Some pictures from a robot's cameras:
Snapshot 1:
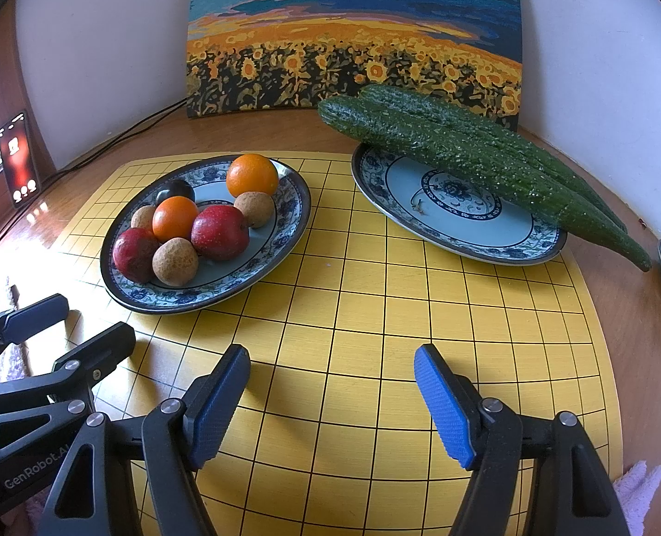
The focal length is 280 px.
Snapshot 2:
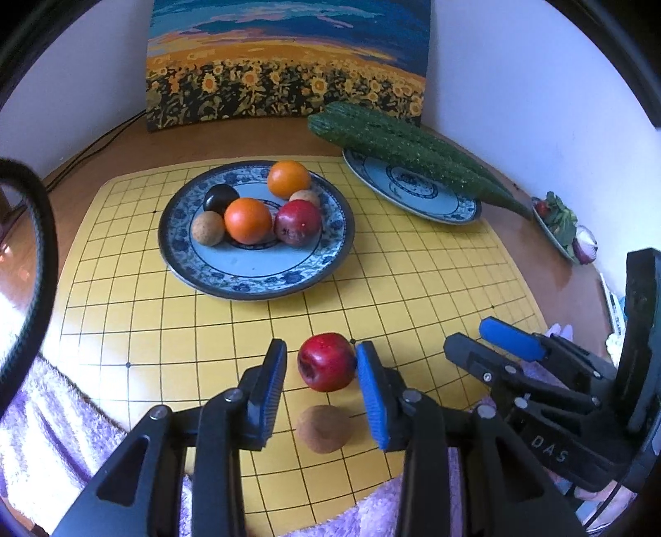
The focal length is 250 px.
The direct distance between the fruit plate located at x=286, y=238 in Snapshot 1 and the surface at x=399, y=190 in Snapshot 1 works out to 9.1 centimeters.
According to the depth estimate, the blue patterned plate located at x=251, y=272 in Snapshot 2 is 16.0 centimeters from the camera.
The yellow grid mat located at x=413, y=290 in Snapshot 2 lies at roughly 18.2 centimeters from the camera.
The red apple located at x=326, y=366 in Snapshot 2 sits 10.5 centimeters from the camera.
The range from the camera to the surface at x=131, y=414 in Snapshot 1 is 9.8 centimeters.
